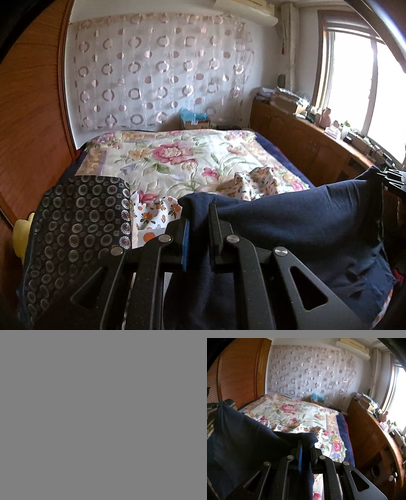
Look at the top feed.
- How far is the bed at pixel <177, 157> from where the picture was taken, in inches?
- That's 36.1 in.
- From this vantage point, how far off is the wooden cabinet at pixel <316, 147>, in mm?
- That's 1160 mm.
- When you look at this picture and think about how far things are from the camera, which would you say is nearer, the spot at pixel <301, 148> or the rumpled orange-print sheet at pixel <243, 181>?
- The rumpled orange-print sheet at pixel <243, 181> sits closer.
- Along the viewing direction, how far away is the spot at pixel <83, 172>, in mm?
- Approximately 661 mm.
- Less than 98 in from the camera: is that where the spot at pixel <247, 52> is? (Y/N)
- Y
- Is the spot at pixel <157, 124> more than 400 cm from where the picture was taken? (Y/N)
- N
